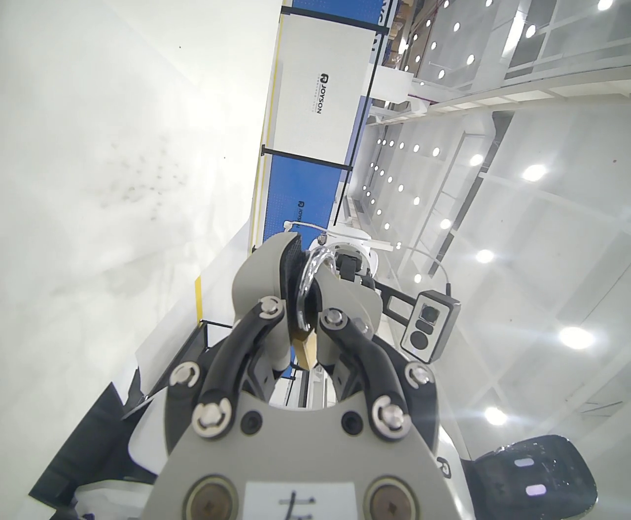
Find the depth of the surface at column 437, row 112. 8.602 m
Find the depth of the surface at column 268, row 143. 3.057 m
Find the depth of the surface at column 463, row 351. 7.441 m
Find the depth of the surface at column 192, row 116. 0.288 m
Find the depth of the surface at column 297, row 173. 3.245 m
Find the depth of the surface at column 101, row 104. 0.164 m
